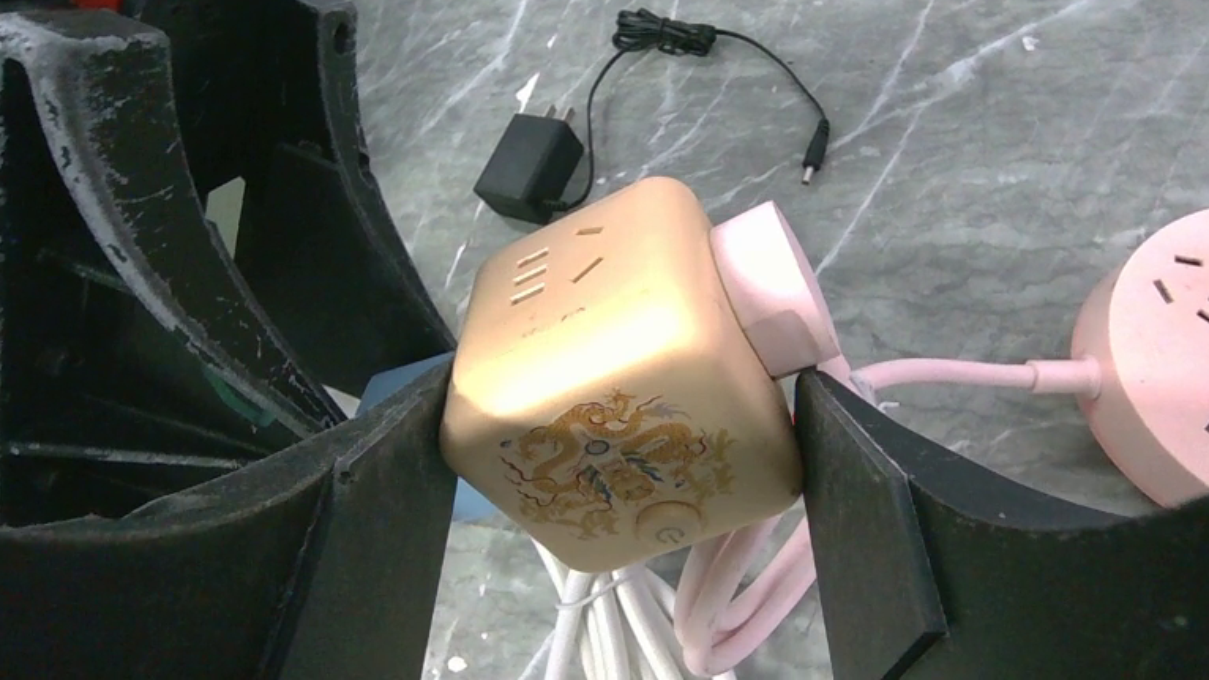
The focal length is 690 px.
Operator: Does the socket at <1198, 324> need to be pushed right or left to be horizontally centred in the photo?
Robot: left
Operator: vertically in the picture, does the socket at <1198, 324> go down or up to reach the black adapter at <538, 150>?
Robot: up
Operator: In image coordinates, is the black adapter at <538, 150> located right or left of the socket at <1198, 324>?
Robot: left
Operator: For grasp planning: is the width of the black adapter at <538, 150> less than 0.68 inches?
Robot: Nope.
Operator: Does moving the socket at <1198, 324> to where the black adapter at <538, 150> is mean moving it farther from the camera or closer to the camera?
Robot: farther
